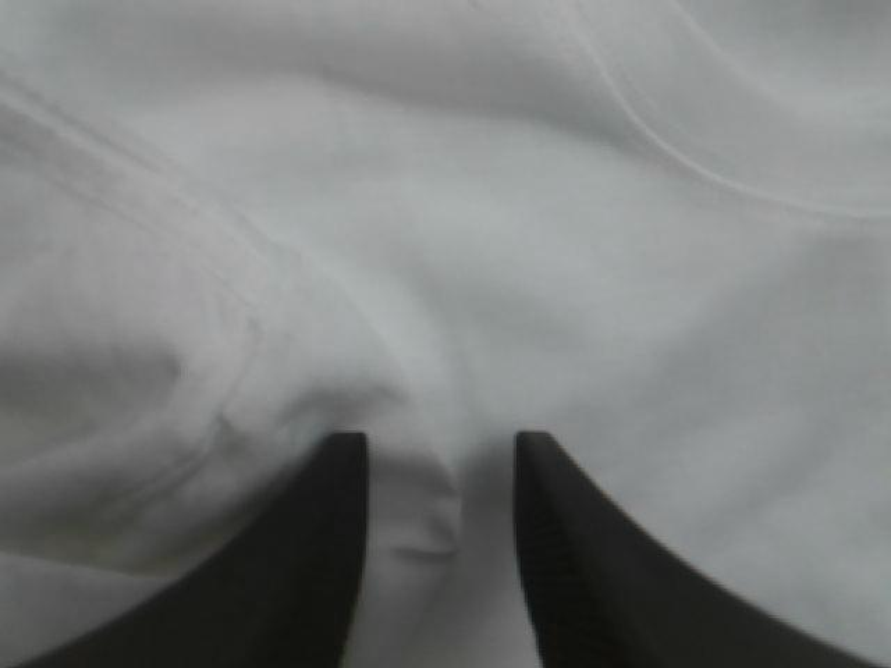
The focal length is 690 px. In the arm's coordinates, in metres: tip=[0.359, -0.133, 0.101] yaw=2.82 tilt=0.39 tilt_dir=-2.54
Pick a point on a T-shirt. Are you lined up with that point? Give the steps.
T-shirt: pixel (557, 209)
Going straight down, the gripper lands at: (431, 459)
Error right in the image ~ 0.028 m
Error up in the image ~ 0.048 m
Image right, in the arm's axes = (cos(yaw), sin(yaw)) = (cos(2.82), sin(2.82)) = (-0.949, 0.316)
Image up, in the arm's axes = (-sin(yaw), cos(yaw)) = (-0.316, -0.949)
Move = error right * image right + error up * image up = 0.028 * (-0.949, 0.316) + 0.048 * (-0.316, -0.949) = (-0.042, -0.037) m
Goal = tip + move = (0.359, -0.133) + (-0.042, -0.037) = (0.317, -0.170) m
Distance to move = sqrt((-0.042)**2 + (-0.037)**2) = 0.056 m
Lined up (within 0.02 m)? 0.056 >= 0.02, so no
